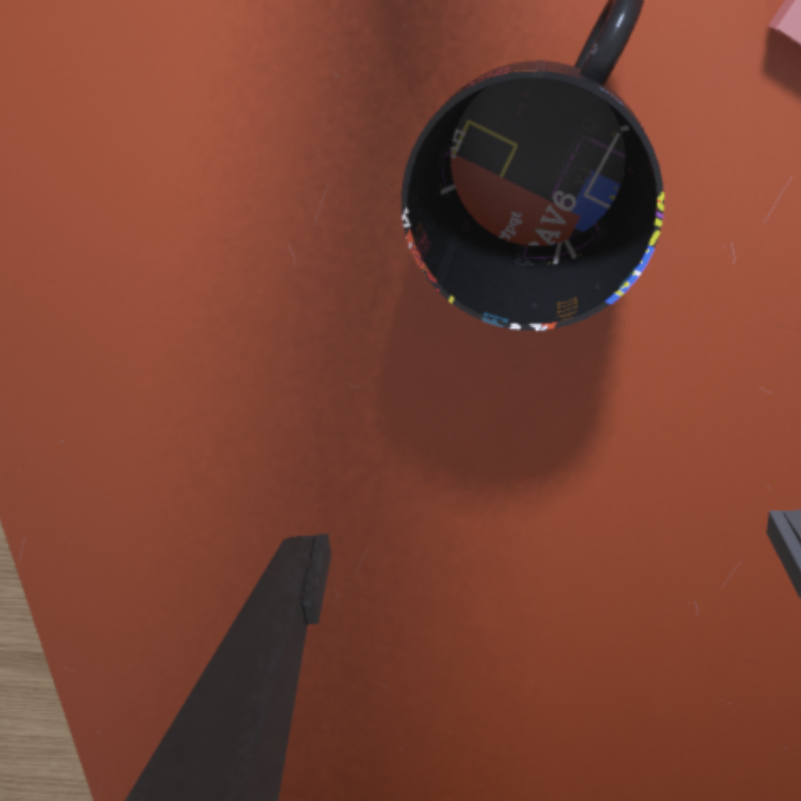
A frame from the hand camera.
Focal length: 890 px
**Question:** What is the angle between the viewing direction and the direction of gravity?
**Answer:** Approximately 29°.

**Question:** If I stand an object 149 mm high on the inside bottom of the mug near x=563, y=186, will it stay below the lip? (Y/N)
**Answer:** N.

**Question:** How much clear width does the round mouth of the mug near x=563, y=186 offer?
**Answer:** Approximately 89 mm.

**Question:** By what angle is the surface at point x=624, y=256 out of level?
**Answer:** Approximately 88°.

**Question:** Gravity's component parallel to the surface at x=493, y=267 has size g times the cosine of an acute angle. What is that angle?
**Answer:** Approximately 6°.

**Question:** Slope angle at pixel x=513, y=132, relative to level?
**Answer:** Approximately 0°.

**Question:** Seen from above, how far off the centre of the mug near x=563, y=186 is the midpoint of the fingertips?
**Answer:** Approximately 10 mm.

